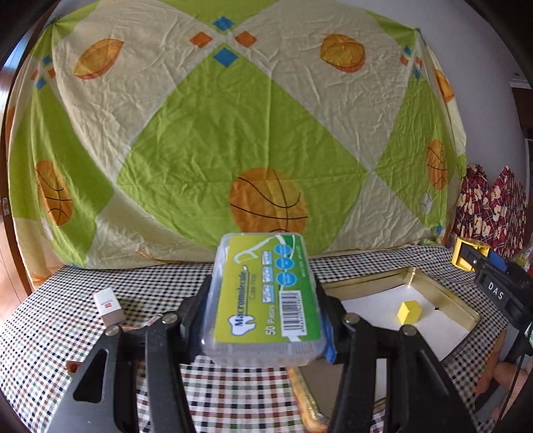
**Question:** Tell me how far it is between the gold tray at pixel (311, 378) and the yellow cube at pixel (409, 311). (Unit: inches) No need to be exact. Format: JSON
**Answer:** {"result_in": 7}

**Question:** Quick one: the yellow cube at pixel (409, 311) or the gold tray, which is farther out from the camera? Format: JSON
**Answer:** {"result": "yellow cube"}

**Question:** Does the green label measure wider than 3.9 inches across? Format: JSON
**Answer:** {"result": false}

